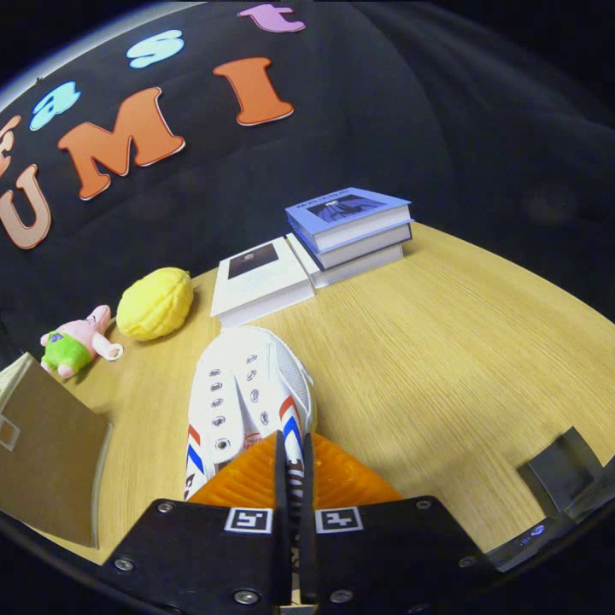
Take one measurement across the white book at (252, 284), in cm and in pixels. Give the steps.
Actual span ≈ 16.2 cm
Edge pixels: (212, 300), (300, 265)
Span in the image = sqrt((300 - 212)^2 + (300 - 265)^2) = 95 px
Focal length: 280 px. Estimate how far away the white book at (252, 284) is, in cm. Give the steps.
Distance = focal length * actual span / span in the image = 280 * 16.2 / 95 = 47.7 cm
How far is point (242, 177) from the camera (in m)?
0.66
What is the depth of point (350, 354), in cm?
29.6
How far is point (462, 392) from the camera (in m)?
0.20
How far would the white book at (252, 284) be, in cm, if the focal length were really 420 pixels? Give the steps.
Distance = focal length * actual span / span in the image = 420 * 16.2 / 95 = 71.6 cm
